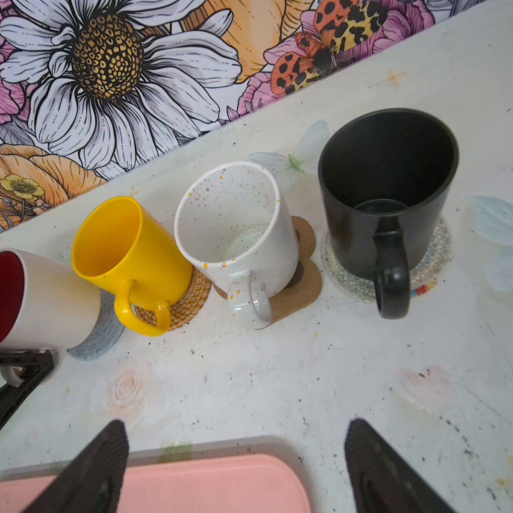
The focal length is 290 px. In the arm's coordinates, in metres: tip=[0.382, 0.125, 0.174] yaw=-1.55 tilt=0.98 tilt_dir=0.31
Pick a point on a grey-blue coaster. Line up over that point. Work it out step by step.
Grey-blue coaster: at (100, 340)
Going straight down, the gripper lands at: (314, 427)
Gap right in the picture ≈ -0.243 m
Gap up in the picture ≈ 0.089 m
Picture right, in the arm's axes = (cos(yaw), sin(yaw)) = (cos(-1.55), sin(-1.55)) = (0.021, -1.000)
Picture up, in the arm's axes = (-sin(yaw), cos(yaw)) = (1.000, 0.021)
Move = gap right × picture right + gap up × picture up = -0.243 × (0.021, -1.000) + 0.089 × (1.000, 0.021) = (0.084, 0.245) m
New position = tip + move = (0.382, 0.125) + (0.084, 0.245) = (0.466, 0.370) m
Length of the move = √(0.084² + 0.245²) = 0.259 m
Lined up to begin with (within 0.02 m)? 0.259 ≥ 0.02, so no
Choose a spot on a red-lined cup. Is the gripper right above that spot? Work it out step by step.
Red-lined cup: at (42, 302)
Going straight down, the gripper lands at: (314, 427)
Gap right in the picture ≈ -0.202 m
Gap up in the picture ≈ 0.093 m
Picture right, in the arm's axes = (cos(yaw), sin(yaw)) = (cos(-1.55), sin(-1.55)) = (0.021, -1.000)
Picture up, in the arm's axes = (-sin(yaw), cos(yaw)) = (1.000, 0.021)
Move = gap right × picture right + gap up × picture up = -0.202 × (0.021, -1.000) + 0.093 × (1.000, 0.021) = (0.089, 0.204) m
New position = tip + move = (0.382, 0.125) + (0.089, 0.204) = (0.471, 0.329) m
Length of the move = √(0.089² + 0.204²) = 0.223 m
Lined up (within 0.02 m)? 0.223 ≥ 0.02, so no
